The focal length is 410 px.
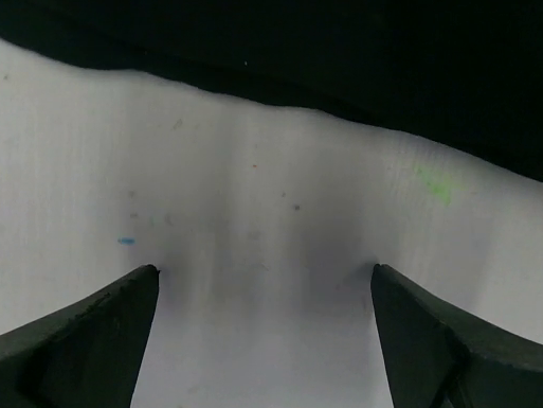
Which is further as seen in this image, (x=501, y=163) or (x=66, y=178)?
(x=66, y=178)

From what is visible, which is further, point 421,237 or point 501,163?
point 421,237

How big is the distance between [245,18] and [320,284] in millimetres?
96

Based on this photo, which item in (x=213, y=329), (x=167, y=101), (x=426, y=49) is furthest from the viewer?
(x=213, y=329)

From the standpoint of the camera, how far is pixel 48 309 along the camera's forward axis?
16.6cm

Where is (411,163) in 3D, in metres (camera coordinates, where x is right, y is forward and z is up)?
(0.049, 0.142, 0.014)

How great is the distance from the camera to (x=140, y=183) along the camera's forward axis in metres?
0.149

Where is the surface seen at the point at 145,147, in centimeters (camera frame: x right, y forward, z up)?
(-4.4, 14.5, 2.0)

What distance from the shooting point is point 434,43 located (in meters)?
0.117

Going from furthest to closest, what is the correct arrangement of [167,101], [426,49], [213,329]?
[213,329], [167,101], [426,49]

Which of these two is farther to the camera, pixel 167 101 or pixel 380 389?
pixel 380 389

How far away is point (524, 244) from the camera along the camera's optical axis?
0.148 metres

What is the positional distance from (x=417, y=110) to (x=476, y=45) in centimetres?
2.4

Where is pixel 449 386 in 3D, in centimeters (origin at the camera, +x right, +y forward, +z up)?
(3.5, 7.9, -3.6)

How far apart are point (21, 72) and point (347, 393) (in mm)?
172

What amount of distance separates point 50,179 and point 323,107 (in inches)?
3.95

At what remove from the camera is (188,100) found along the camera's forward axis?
0.140 metres

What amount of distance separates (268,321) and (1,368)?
4.19 inches

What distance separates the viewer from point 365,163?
0.468 ft

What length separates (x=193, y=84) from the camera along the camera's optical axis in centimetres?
13.7

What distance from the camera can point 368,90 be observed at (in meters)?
0.123

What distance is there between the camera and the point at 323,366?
16.7 cm

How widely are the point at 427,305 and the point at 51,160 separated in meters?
0.132
